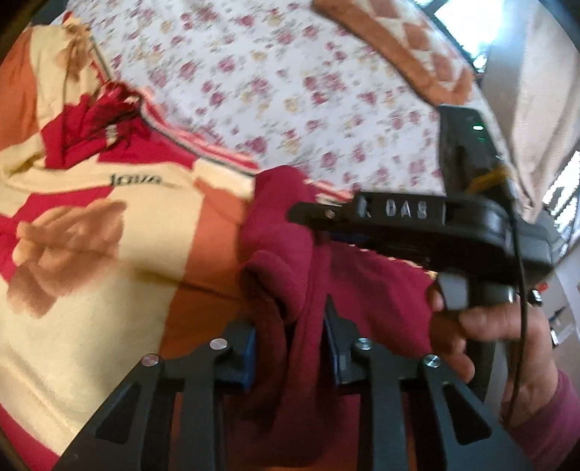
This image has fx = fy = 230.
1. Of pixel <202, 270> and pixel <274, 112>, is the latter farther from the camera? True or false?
true
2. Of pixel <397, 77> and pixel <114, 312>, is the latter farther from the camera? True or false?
false
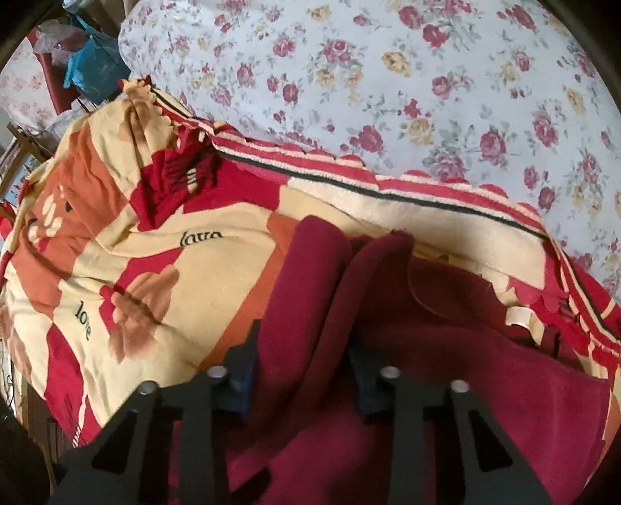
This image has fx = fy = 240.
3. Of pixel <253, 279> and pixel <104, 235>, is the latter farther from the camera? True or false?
true
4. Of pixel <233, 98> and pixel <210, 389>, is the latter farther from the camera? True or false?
false
